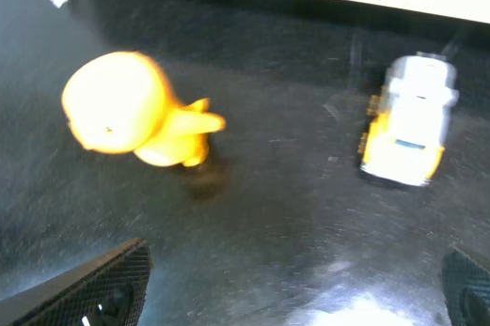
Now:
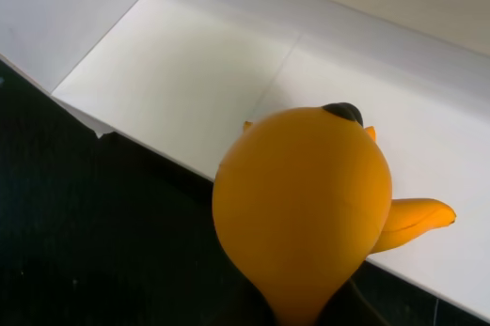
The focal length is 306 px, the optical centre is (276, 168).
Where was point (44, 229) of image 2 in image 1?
[31, 74]
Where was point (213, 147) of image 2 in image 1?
out of view
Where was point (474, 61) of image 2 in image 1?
out of view
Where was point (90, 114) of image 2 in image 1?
out of view
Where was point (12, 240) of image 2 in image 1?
[7, 86]
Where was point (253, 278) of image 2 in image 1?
on the gripper
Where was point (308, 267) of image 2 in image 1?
moved
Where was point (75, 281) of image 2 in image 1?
hidden
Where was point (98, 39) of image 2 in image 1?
out of view
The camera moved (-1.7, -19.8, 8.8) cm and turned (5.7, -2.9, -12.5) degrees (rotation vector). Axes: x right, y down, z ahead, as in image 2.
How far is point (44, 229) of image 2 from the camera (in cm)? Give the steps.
Match in image 1: (31, 74)
Lens distortion: small
With the camera's turn undone = (31, 74) rotated by (-5.7, 2.9, 12.5) degrees = (83, 64)
Parallax in y = 64 - 229 = -165 px
Pixels from centre = 64 - 168 = -104 px
Depth = (focal length * move down - pixels from centre * move ahead) / parallax = (306 * (-19.8) - (-104) * 8.8) / (-165) = (-6058.8 - (-915.2)) / (-165) = -5143.6 / (-165) = 31.2 cm
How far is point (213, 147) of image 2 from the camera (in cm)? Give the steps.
Match in image 1: out of view, so can't triangulate
Depth by eye: about 23.3 cm
